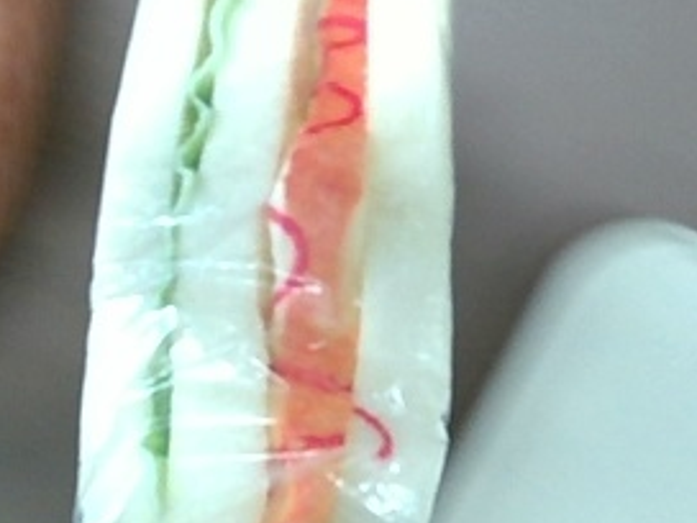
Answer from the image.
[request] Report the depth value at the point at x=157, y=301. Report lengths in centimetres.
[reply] 12.3
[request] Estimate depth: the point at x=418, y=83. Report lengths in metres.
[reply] 0.138
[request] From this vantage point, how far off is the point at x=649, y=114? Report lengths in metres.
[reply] 0.306
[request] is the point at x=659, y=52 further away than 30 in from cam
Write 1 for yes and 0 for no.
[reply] 0
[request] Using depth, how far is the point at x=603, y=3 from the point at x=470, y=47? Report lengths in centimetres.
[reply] 4.2
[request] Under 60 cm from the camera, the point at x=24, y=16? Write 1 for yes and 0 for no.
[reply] 1
